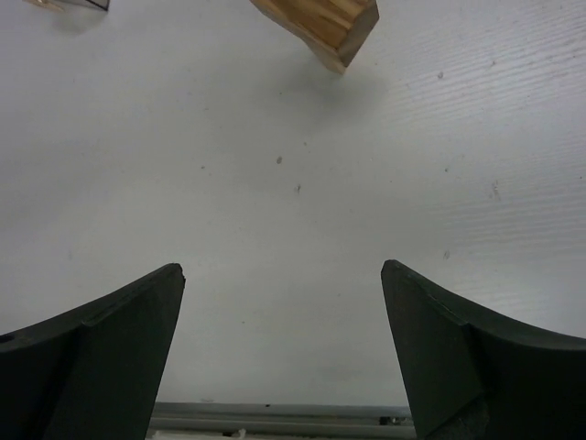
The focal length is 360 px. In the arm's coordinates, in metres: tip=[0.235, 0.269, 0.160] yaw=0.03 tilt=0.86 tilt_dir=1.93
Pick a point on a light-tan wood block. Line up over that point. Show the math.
Light-tan wood block: at (334, 27)
Spot straight below the gripper: (350, 235)
Gap right in the image ≈ 0.015 m (measured parallel to the ground, though from here the point appears left of the landing spot)
Gap up in the image ≈ 0.107 m
Image right, in the arm's axes = (cos(yaw), sin(yaw)) = (cos(0.03), sin(0.03)) = (1.000, 0.030)
Image up, in the arm's axes = (-sin(yaw), cos(yaw)) = (-0.030, 1.000)
Move = gap right × image right + gap up × image up = 0.015 × (1.000, 0.030) + 0.107 × (-0.030, 1.000) = (0.012, 0.107) m
Goal = tip + move = (0.235, 0.269) + (0.012, 0.107) = (0.247, 0.376) m
Length of the move = √(0.012² + 0.107²) = 0.108 m
Lined up already (within 0.02 m)? 0.108 ≥ 0.02, so no
